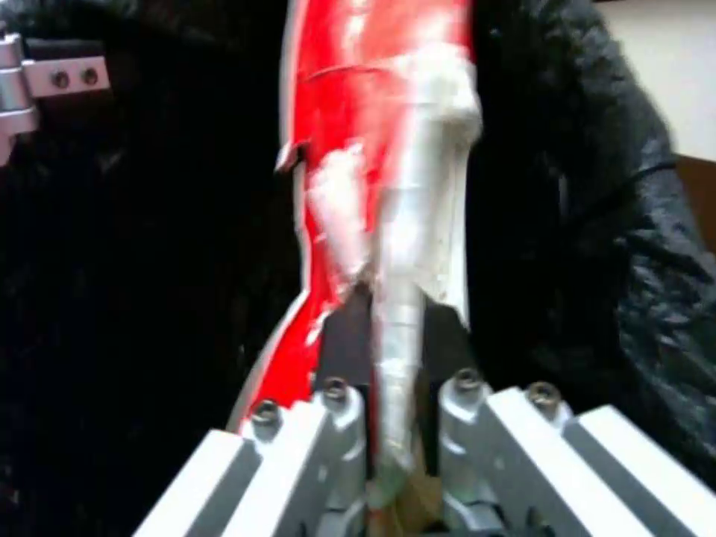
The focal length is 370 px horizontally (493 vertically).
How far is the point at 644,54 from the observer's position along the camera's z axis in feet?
1.653

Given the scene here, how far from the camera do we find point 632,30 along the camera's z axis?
51.5cm

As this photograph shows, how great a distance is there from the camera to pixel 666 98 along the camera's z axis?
49.0cm

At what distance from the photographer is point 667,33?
1.599ft

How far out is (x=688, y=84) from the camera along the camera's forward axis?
0.474m

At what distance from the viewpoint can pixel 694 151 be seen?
0.474 meters

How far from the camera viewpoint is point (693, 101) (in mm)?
472
